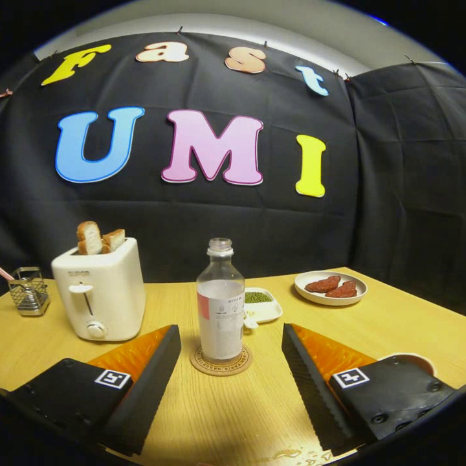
The distance from the round coaster at 214,369 to the plate at 309,277 is 16.6 in.
A gripper closing on the bottle needs an opening of about 2.0 in.
The distance from the camera to the plate at 309,277 is 22.3 in.
